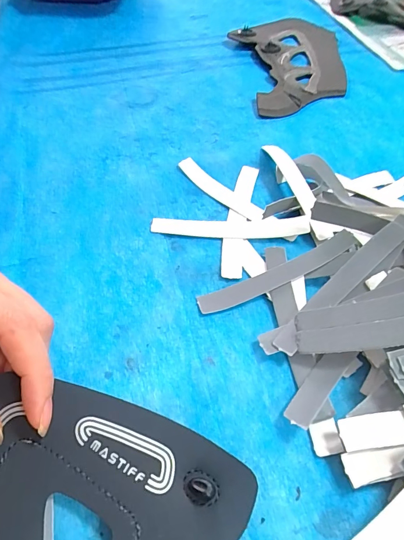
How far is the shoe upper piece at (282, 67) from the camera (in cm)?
34.5
